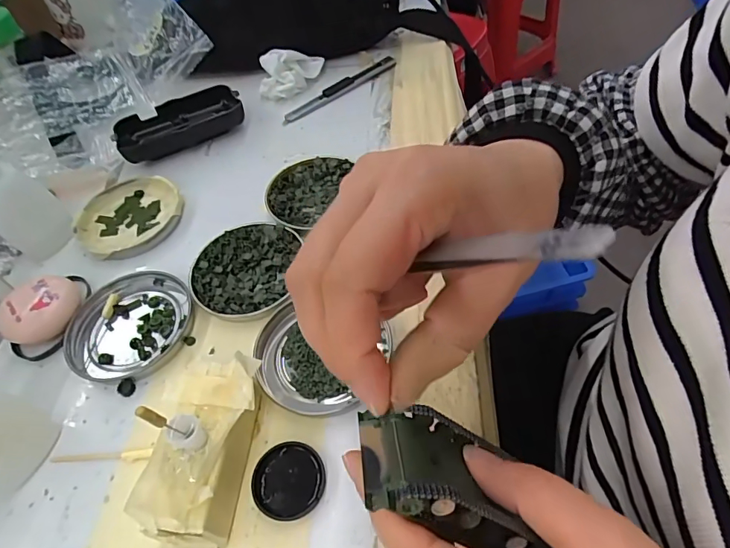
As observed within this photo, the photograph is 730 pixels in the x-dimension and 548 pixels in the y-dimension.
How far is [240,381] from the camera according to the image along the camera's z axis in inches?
9.13

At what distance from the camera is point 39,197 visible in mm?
348

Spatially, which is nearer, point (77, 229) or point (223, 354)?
point (223, 354)

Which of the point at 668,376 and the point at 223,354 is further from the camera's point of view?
the point at 223,354

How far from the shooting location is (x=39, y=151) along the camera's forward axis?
0.408m

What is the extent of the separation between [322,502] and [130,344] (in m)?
0.157

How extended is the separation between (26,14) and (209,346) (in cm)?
50.7

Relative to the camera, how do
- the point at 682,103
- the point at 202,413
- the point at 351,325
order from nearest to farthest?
1. the point at 351,325
2. the point at 202,413
3. the point at 682,103

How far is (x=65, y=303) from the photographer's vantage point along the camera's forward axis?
0.299 meters

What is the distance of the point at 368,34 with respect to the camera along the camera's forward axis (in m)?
0.487

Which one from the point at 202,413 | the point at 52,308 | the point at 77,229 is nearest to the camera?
the point at 202,413

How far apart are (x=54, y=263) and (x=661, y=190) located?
17.07 inches

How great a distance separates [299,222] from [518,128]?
17.1cm

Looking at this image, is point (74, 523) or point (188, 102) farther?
point (188, 102)

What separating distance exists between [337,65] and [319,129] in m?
0.113

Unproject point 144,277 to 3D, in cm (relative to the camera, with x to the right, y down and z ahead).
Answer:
(-15.3, 0.2, 32.0)

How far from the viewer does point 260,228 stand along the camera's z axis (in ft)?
1.082

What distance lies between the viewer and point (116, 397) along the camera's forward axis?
27.3cm

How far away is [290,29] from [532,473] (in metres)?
0.473

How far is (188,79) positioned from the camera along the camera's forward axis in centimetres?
47.3

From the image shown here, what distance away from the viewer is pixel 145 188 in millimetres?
383

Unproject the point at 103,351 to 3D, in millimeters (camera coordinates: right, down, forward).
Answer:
(-166, 49, 292)

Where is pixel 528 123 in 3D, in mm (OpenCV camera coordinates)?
(81, -75, 228)
